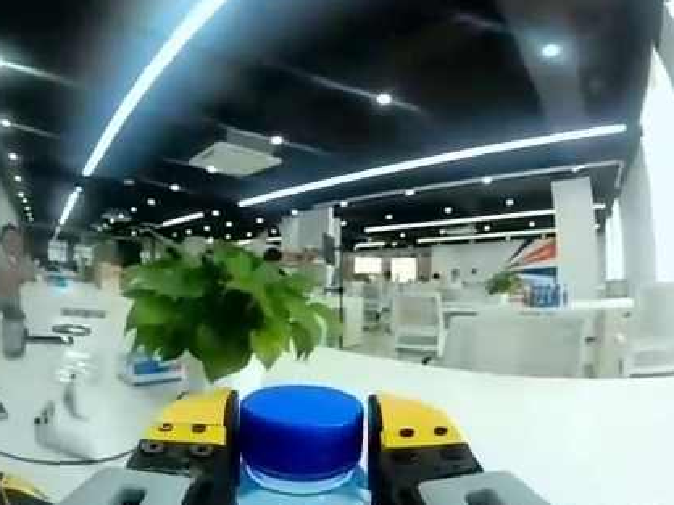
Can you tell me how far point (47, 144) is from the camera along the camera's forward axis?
318.7 centimetres

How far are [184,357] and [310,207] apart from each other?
4500mm

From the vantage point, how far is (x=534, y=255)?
4.425 metres

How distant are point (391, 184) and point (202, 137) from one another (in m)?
2.657

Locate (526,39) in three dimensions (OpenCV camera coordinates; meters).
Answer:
(1.640, -1.721, 2.114)

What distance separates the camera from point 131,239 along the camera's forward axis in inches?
170.44

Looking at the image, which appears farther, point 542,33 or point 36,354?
point 542,33

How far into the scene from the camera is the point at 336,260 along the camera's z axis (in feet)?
13.542

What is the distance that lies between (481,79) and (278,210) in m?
3.303

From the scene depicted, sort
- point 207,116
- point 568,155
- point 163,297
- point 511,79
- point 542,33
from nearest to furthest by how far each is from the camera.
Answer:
1. point 163,297
2. point 542,33
3. point 511,79
4. point 207,116
5. point 568,155

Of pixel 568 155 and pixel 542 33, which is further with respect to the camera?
pixel 568 155

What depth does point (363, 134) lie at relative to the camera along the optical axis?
12.053 ft

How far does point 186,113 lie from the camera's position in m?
3.190

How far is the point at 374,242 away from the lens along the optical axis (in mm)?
5043

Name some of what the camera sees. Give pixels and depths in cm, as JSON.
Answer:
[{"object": "plant", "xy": [220, 307], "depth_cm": 47.6}]

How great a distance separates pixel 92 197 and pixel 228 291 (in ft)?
17.434

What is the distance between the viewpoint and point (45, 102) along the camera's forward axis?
244.0 cm

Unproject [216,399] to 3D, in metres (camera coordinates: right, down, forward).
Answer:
(-0.035, 0.045, 0.091)
